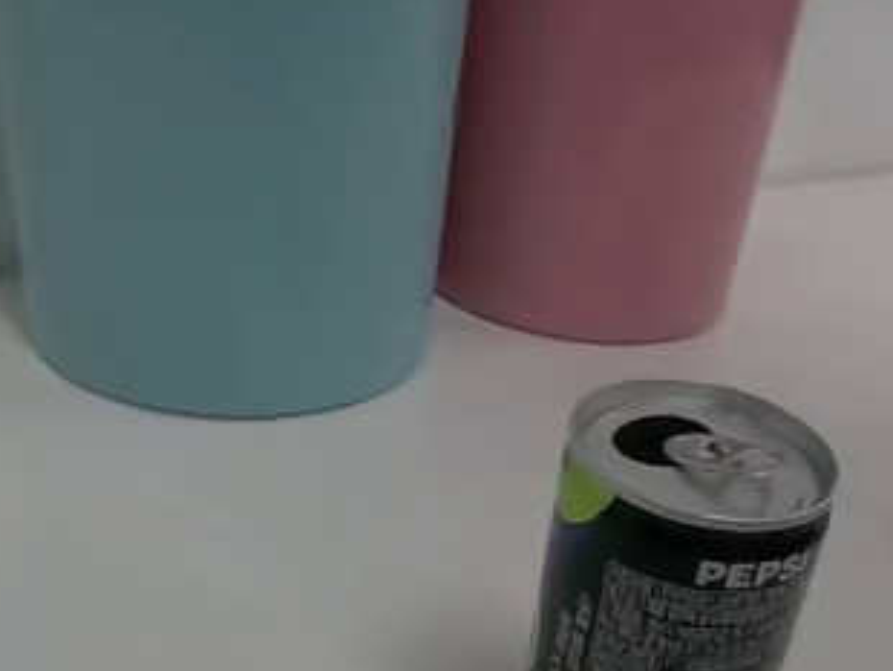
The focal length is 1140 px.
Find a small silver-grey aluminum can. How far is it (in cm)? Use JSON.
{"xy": [661, 646], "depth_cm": 21.0}
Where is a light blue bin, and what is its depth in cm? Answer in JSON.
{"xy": [211, 18], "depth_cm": 32.2}
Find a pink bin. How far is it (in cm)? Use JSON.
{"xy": [643, 30], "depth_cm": 41.8}
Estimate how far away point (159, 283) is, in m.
0.365
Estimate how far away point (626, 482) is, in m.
0.203
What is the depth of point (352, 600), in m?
0.322
